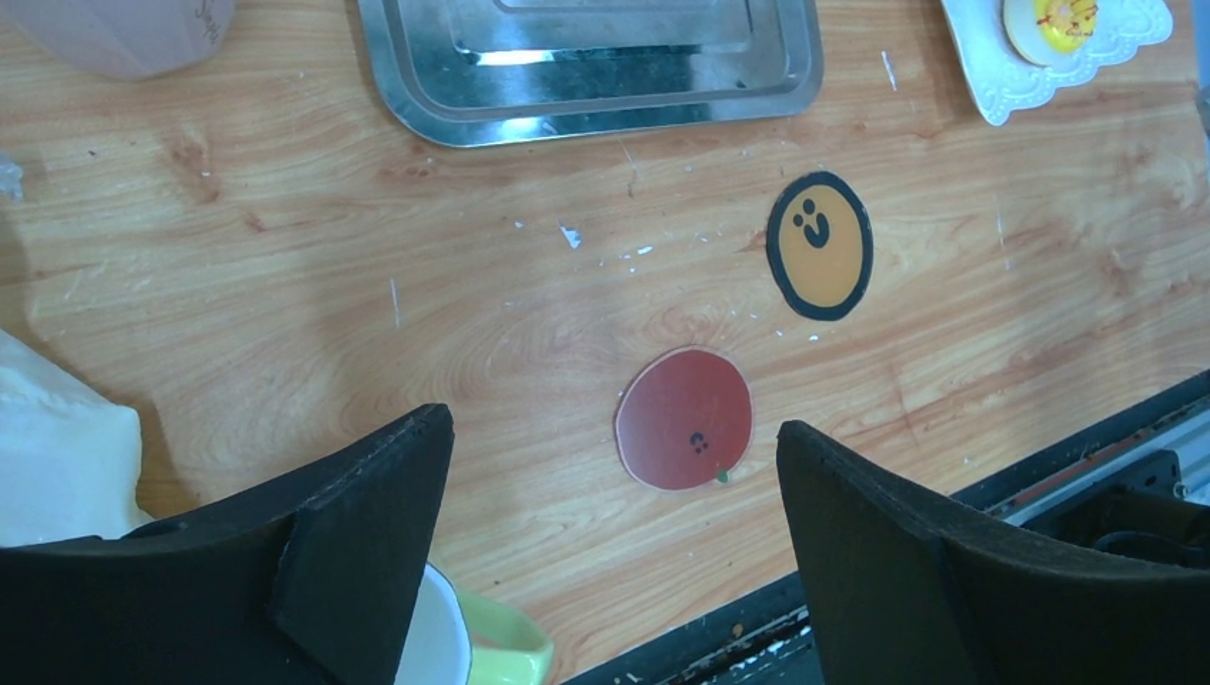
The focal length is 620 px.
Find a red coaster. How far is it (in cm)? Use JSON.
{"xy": [682, 424], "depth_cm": 34.6}
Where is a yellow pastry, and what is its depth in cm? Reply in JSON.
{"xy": [1043, 39], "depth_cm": 42.2}
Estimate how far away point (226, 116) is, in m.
0.258
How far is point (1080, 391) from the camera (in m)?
0.489
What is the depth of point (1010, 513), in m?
0.461
